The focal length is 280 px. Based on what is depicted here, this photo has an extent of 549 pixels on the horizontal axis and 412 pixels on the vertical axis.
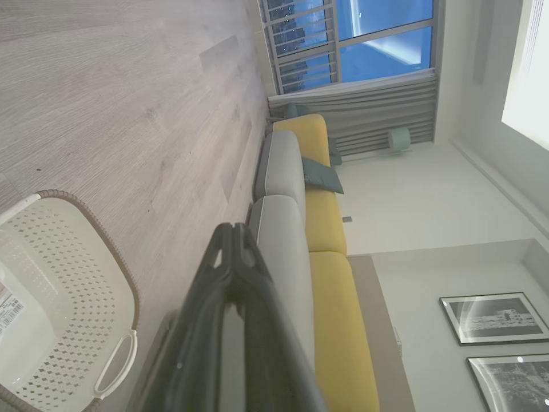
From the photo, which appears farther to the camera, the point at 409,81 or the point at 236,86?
the point at 409,81

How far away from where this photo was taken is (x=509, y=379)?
1.929m

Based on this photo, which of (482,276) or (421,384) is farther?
(482,276)

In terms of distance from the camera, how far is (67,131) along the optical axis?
550 millimetres

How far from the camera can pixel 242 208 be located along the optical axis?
6.093 ft

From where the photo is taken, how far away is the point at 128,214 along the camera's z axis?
727 millimetres

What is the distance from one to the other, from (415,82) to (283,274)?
3237 mm

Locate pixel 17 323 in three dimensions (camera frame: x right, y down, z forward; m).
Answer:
(-0.414, 0.192, 0.398)

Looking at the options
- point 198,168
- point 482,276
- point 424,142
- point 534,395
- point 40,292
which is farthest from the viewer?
point 424,142

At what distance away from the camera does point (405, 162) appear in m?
3.735

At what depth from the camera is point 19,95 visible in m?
0.450

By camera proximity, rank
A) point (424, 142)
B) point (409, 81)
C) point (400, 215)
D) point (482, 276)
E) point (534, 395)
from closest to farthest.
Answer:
1. point (534, 395)
2. point (482, 276)
3. point (400, 215)
4. point (409, 81)
5. point (424, 142)

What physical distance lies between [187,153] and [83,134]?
55.0cm

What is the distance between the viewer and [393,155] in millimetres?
3930

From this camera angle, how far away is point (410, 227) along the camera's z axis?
282.3 cm

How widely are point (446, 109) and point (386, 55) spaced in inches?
39.51

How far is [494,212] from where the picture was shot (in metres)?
2.783

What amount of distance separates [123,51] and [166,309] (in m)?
0.804

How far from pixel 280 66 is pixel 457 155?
8.250 ft

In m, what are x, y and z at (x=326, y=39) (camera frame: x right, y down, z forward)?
(0.661, -2.151, 3.609)

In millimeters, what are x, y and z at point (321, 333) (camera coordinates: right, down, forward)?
(275, 775, 1753)

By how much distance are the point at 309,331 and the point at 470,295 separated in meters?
1.739

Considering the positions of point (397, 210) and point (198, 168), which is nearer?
point (198, 168)
